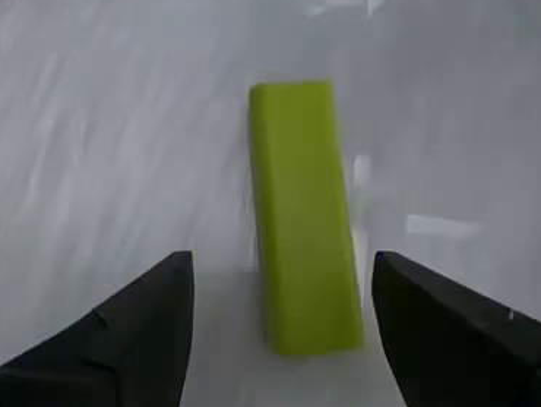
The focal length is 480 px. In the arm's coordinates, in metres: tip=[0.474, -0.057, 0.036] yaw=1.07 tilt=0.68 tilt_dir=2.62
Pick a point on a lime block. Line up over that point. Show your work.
Lime block: pixel (306, 211)
Going straight down, the gripper lands at: (268, 293)
Error right in the image: about 0.010 m
Error up in the image: about 0.023 m
Image right, in the arm's axes = (cos(yaw), sin(yaw)) = (cos(1.07), sin(1.07)) = (0.480, 0.877)
Image up, in the arm's axes = (-sin(yaw), cos(yaw)) = (-0.877, 0.480)
Move = error right * image right + error up * image up = 0.010 * (0.480, 0.877) + 0.023 * (-0.877, 0.480) = (-0.015, 0.020) m
Target = tip + move = (0.474, -0.057) + (-0.015, 0.020) = (0.459, -0.037) m
Length of the move = sqrt((-0.015)^2 + 0.020^2) = 0.025 m
Lined up already (within 0.02 m)? 0.025 >= 0.02, so no
